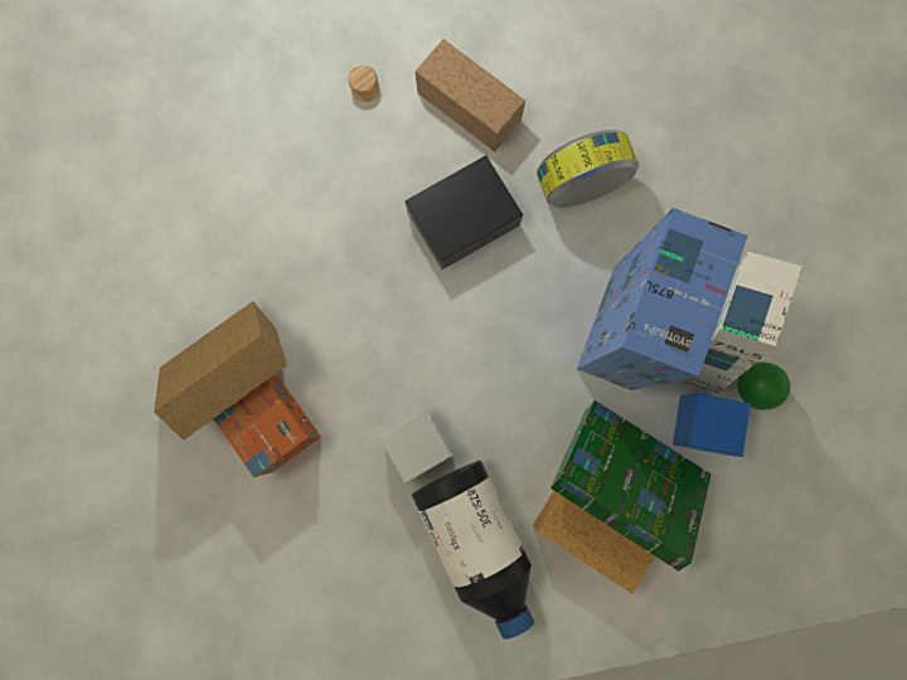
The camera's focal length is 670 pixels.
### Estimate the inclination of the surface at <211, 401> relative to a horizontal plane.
35°

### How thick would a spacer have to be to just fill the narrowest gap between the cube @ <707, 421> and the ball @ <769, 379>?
0.6 cm

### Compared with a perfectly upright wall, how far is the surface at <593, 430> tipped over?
52°

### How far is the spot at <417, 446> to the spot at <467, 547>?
9.1 cm

